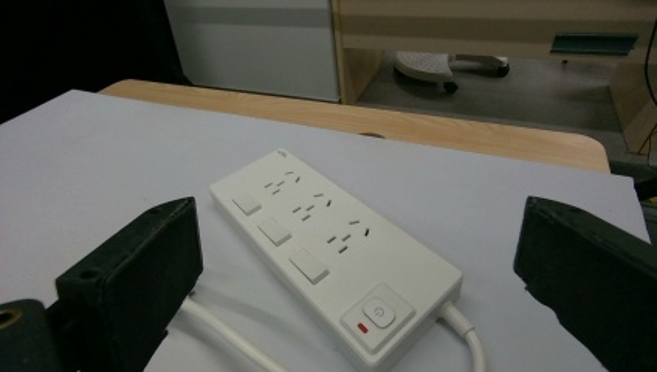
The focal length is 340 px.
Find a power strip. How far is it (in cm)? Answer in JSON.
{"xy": [333, 248], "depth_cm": 23.9}
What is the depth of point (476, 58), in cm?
188.3
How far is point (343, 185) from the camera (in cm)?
32.8
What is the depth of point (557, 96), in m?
1.586
